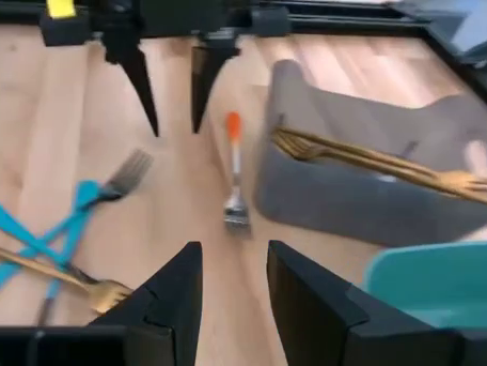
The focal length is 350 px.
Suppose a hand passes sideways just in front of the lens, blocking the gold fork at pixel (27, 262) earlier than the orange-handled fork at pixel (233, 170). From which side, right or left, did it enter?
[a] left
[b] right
a
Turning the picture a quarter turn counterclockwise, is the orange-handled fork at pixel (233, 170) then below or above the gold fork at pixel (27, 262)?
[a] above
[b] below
a
